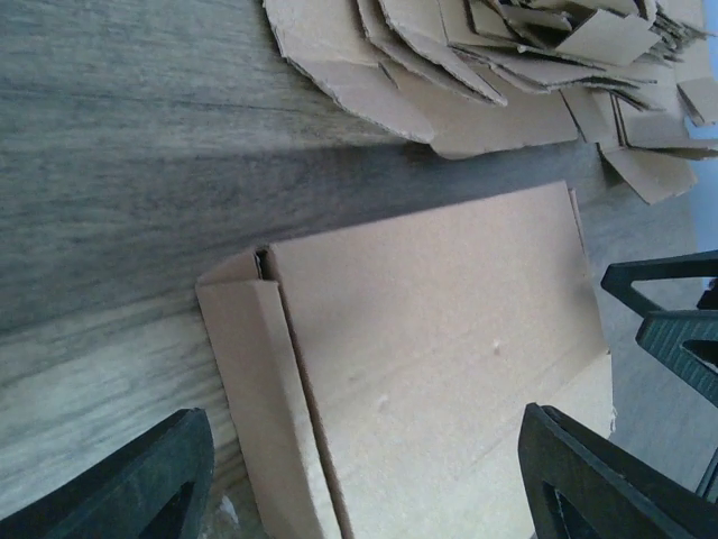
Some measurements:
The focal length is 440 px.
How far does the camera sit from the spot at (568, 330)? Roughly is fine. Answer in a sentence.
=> The camera is 203 mm from the spot at (568, 330).
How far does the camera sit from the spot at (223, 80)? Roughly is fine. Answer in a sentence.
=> The camera is 163 mm from the spot at (223, 80).
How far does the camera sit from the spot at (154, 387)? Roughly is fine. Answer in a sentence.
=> The camera is 139 mm from the spot at (154, 387).
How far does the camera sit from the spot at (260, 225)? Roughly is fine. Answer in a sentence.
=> The camera is 168 mm from the spot at (260, 225).
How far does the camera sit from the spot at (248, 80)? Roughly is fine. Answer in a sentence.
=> The camera is 169 mm from the spot at (248, 80).
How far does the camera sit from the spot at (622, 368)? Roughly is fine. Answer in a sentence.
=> The camera is 368 mm from the spot at (622, 368).
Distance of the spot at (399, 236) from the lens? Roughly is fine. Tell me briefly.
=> Estimated at 142 mm.
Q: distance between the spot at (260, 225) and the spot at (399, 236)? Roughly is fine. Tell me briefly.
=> approx 57 mm
